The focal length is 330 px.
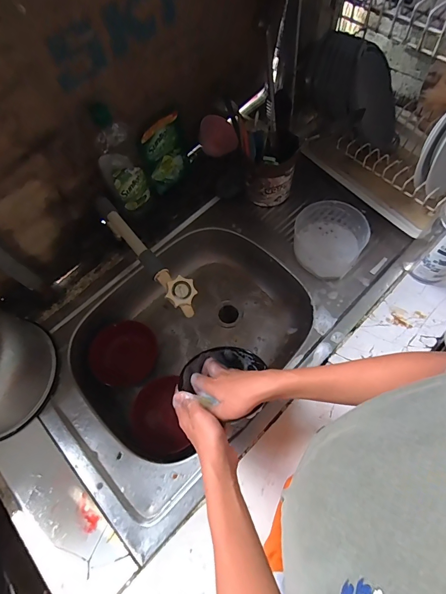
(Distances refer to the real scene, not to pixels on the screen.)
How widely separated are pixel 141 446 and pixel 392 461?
497 millimetres

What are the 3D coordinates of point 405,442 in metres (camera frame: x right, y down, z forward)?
(0.117, 0.094, 0.215)

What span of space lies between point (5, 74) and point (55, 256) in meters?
0.38

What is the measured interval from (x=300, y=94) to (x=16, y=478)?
992 millimetres

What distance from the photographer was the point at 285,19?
2.482 ft

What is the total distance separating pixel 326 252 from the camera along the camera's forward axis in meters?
0.70

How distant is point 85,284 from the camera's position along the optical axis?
2.386 feet

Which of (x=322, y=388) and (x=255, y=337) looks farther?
(x=255, y=337)

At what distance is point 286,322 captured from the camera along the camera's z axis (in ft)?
2.52

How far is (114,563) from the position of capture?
508mm

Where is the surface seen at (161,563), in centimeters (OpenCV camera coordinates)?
(-9.3, 40.2, 50.2)

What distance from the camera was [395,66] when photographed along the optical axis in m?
0.87

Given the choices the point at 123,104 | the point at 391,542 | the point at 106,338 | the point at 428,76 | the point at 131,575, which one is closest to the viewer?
the point at 391,542

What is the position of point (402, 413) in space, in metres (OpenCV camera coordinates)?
(0.133, 0.086, 0.246)

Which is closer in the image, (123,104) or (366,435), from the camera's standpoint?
(366,435)

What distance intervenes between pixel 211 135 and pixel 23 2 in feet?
1.42

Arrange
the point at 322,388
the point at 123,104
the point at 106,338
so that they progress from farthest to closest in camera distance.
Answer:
the point at 106,338 → the point at 123,104 → the point at 322,388

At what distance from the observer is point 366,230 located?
674 mm

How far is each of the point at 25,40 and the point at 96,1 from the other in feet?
0.36

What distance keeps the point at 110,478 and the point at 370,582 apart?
1.651 ft

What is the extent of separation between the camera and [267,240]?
0.74 meters

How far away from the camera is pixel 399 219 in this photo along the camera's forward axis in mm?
699

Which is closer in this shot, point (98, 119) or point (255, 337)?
point (98, 119)
